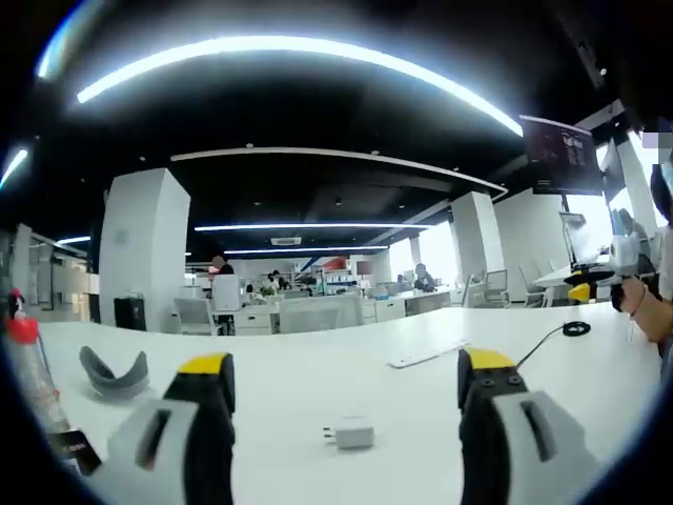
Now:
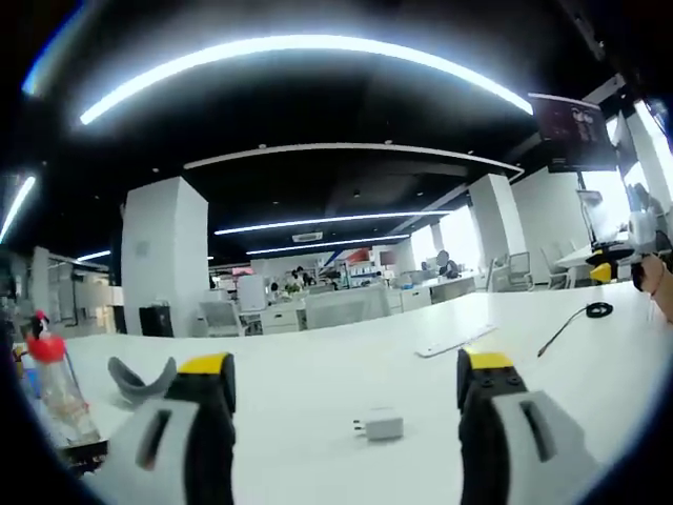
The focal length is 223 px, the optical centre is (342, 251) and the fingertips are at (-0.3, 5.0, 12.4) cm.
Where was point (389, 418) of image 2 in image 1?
[360, 427]
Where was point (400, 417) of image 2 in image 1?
[370, 426]
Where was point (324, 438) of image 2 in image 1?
[294, 444]
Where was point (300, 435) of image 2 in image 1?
[270, 439]
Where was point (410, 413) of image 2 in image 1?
[382, 423]
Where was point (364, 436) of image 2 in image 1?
[334, 444]
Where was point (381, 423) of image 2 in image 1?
[351, 432]
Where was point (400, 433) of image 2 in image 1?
[370, 443]
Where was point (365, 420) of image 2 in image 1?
[335, 428]
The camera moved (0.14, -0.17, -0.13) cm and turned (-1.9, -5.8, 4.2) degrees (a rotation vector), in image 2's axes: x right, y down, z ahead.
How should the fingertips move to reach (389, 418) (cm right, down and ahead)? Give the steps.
Match in image 1: (360, 427)
Lens distortion: too large to triangulate
Estimated depth ≈ 20.8 cm
Right of the camera ≈ 5.7 cm
Down from the camera ≈ 20.2 cm
Offset = (right, down, depth) − fingertips = (5.7, 20.2, 20.8) − (-0.3, 5.0, 12.4) = (6.0, 15.2, 8.4) cm
Between the fingers? no
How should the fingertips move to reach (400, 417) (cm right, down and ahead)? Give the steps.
Match in image 1: (370, 426)
Lens distortion: too large to triangulate
Estimated depth ≈ 20.8 cm
Right of the camera ≈ 7.0 cm
Down from the camera ≈ 20.1 cm
Offset = (right, down, depth) − fingertips = (7.0, 20.1, 20.8) − (-0.3, 5.0, 12.4) = (7.3, 15.1, 8.4) cm
Between the fingers? no
